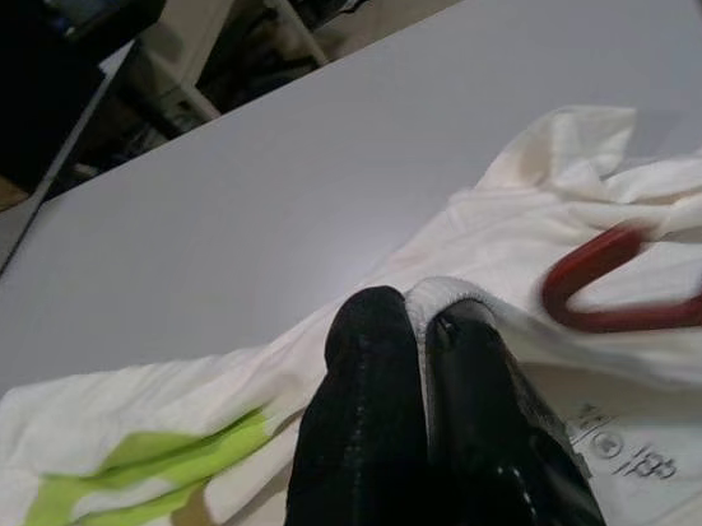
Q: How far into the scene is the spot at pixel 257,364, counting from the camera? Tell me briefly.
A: The depth is 10.3 inches.
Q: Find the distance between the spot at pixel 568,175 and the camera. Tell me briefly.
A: It's roughly 8.9 inches from the lens.
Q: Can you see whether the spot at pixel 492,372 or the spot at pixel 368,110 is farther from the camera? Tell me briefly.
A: The spot at pixel 368,110 sits farther back.
